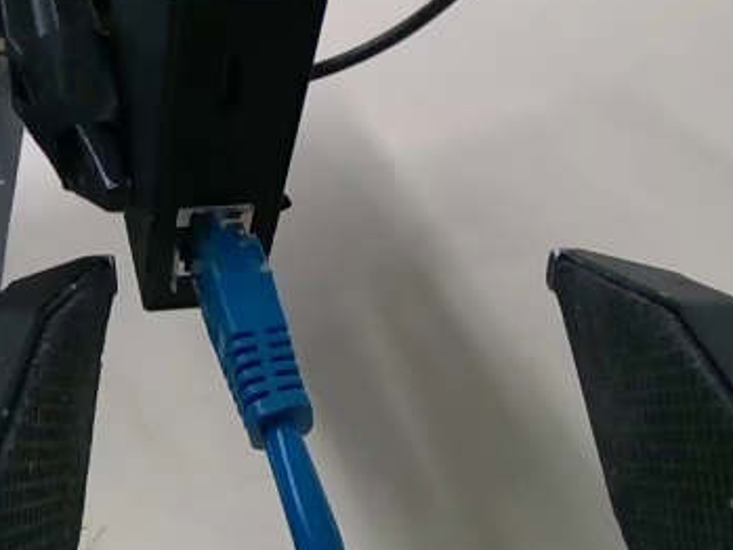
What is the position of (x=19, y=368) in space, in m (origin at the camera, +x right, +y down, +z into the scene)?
(-0.029, 0.008, 0.068)

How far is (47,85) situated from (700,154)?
0.222 meters

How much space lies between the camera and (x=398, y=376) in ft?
0.811

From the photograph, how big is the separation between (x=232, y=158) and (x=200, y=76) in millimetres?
15

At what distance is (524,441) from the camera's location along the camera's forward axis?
0.225 metres

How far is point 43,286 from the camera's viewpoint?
0.298 feet

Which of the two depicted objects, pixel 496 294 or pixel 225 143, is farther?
pixel 496 294

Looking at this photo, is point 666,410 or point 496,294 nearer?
point 666,410

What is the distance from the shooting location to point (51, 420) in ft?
0.236

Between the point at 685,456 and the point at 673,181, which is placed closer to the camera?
the point at 685,456

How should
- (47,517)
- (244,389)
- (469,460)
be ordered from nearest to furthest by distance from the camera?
(47,517)
(244,389)
(469,460)

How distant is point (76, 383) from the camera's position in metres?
0.084

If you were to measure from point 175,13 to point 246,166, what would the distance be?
0.089ft

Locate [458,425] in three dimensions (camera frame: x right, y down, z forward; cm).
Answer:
(2.4, 4.0, 23.2)

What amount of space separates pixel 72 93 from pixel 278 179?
0.122ft

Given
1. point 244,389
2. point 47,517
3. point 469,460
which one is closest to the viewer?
point 47,517

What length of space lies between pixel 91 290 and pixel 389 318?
167 mm

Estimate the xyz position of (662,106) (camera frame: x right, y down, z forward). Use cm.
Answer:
(10.3, -6.0, 30.3)

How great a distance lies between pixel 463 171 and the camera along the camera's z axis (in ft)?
0.991

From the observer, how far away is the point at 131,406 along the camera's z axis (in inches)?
10.16

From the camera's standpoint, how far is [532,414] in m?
0.230

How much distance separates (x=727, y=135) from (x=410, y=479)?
158mm

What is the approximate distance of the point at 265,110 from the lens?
0.376 ft
